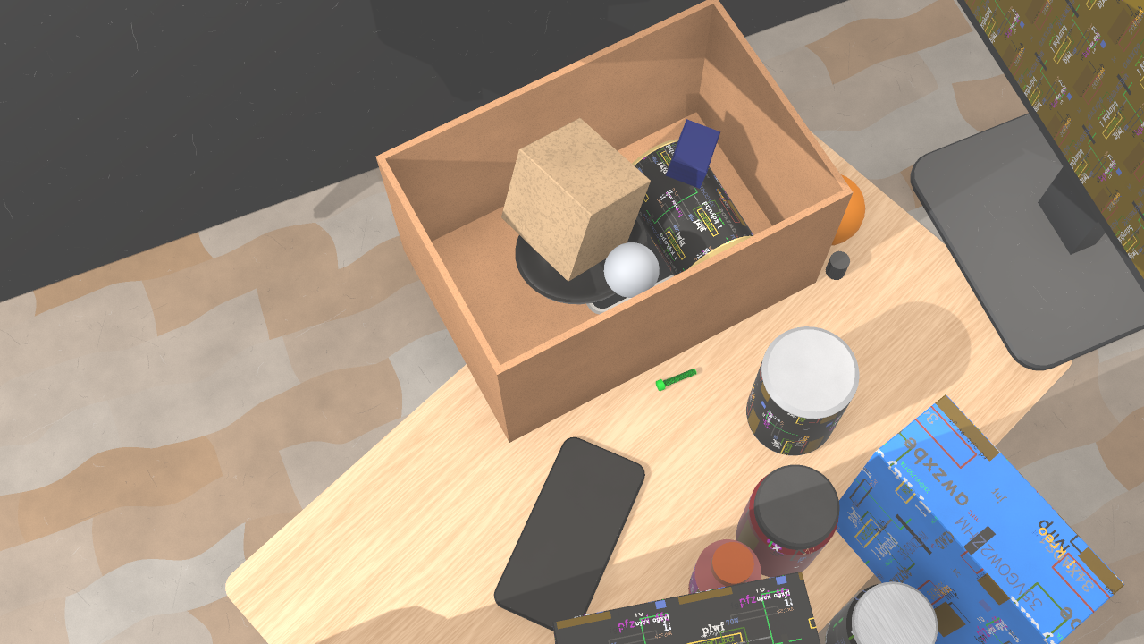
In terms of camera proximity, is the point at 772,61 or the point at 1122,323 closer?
the point at 1122,323

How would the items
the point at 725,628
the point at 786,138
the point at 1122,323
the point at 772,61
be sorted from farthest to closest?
1. the point at 772,61
2. the point at 1122,323
3. the point at 786,138
4. the point at 725,628

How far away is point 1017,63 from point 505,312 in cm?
47.3

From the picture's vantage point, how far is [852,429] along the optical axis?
109.6 centimetres

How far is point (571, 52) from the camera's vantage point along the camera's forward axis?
1454 mm

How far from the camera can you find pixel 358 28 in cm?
126.8

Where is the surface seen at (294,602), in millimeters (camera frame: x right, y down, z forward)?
(-220, 222, 1047)

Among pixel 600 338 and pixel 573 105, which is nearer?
pixel 600 338

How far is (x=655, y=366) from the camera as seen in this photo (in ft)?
3.666

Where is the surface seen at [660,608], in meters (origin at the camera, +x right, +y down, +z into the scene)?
(0.055, 0.178, 0.821)

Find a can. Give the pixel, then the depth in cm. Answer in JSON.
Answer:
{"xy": [802, 390], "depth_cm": 99.3}

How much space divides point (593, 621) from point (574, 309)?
1.221 feet

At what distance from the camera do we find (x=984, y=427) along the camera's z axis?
3.595 feet

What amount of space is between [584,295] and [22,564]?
1.642 feet

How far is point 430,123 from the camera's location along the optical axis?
1472 mm

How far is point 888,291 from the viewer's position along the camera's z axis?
114.2cm

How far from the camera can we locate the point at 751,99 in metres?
1.071

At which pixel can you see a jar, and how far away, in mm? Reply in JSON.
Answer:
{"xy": [789, 519], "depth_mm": 952}

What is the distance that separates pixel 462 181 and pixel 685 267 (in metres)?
0.198
